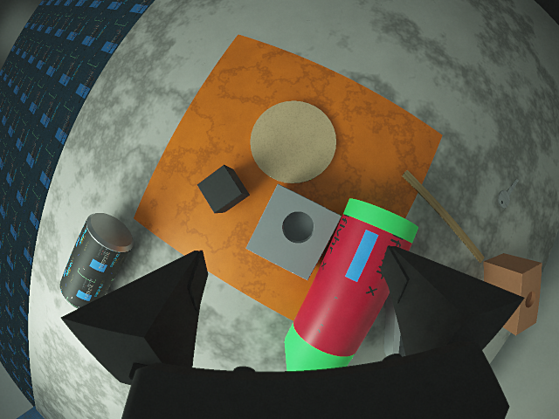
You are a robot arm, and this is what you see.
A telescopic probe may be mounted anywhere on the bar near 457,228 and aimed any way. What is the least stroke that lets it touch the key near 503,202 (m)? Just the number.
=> 0.065
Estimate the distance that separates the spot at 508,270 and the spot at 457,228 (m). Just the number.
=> 0.081
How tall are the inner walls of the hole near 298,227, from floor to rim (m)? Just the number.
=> 0.015
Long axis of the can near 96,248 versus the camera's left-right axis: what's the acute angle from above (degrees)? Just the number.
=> 49
